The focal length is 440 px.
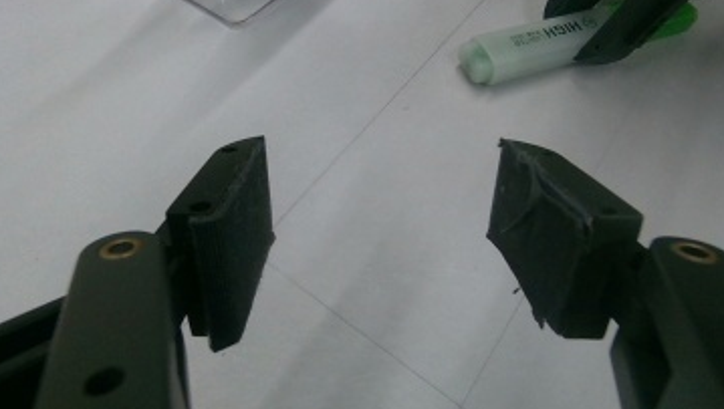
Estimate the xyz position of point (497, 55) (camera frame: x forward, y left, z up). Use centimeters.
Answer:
(19.9, -6.1, 6.7)

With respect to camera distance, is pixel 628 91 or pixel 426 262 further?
pixel 628 91

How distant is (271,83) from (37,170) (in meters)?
0.107

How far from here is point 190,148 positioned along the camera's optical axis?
0.620 feet

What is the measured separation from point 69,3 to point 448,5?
0.203 metres

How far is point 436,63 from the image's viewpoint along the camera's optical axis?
0.216m

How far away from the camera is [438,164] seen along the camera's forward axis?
188mm

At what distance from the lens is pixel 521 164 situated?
0.103 meters

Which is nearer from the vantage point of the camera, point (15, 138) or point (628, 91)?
point (15, 138)

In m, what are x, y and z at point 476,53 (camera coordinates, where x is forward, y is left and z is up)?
(0.202, -0.052, 0.069)

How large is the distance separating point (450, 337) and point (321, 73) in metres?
0.134

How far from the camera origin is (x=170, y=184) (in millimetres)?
180

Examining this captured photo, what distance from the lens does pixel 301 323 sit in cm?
15.4

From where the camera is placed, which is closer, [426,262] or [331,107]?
[426,262]

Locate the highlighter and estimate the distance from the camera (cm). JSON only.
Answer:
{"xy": [531, 43], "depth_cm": 20.3}

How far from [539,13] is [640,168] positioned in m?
0.101

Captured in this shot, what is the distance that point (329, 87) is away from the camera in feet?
0.679

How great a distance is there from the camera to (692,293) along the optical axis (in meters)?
0.066
